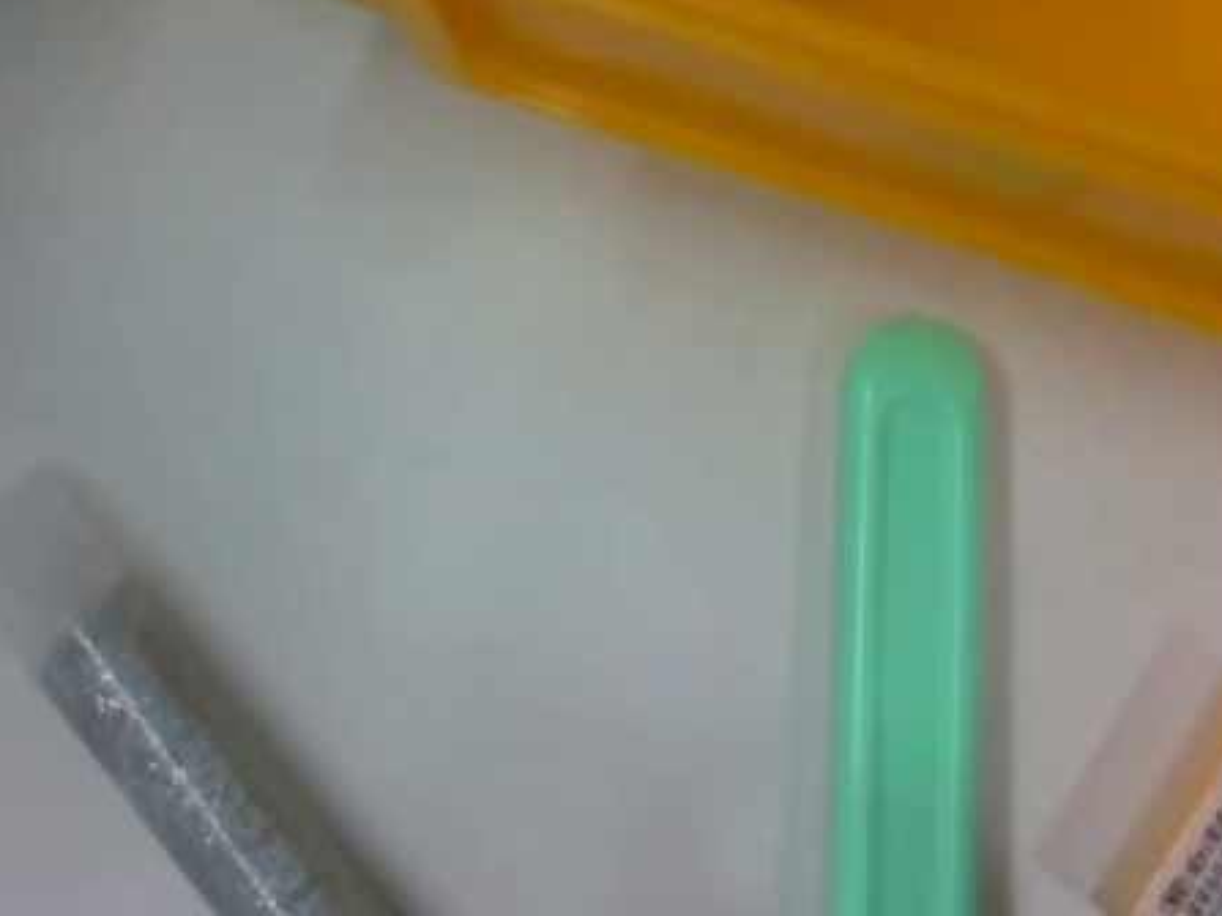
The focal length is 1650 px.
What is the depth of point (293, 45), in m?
0.203
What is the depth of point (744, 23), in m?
0.140
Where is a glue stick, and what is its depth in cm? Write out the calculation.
Position in the image: (187, 769)
Edges: (107, 774), (232, 680)
Span in the image = √((232 - 107)² + (774 - 680)²) = 156 px
Actual span ≈ 1.7 cm
Distance from the camera = focal length · actual span / span in the image = 1650 · 1.7 / 156 = 18.0 cm
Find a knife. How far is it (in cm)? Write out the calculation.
Position in the image: (914, 613)
Edges: (840, 616), (982, 618)
Span in the image = √((982 - 840)² + (618 - 616)²) = 142 px
Actual span ≈ 1.6 cm
Distance from the camera = focal length · actual span / span in the image = 1650 · 1.6 / 142 = 18.6 cm
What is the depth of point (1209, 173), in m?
0.141
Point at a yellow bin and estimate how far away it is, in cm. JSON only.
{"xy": [747, 66], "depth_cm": 14.6}
